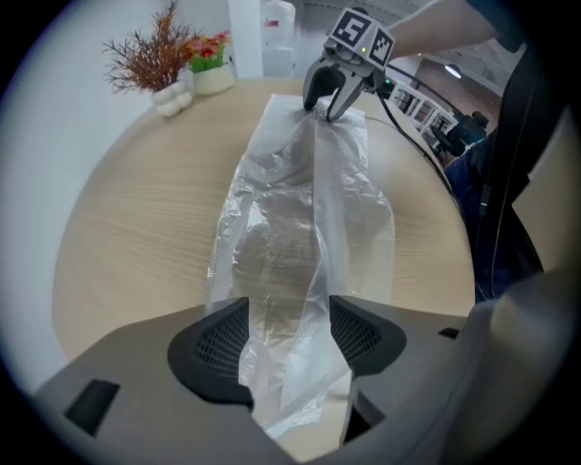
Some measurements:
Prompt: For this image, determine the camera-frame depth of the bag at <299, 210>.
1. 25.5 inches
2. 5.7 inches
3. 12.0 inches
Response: 2

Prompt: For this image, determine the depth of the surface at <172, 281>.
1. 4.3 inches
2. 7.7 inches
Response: 1

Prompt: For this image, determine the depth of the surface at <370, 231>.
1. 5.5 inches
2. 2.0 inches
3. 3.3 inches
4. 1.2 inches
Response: 1

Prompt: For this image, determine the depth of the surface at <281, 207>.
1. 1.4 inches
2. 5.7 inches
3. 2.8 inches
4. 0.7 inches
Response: 2

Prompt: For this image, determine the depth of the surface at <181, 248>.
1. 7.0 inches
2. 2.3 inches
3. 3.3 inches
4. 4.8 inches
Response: 4

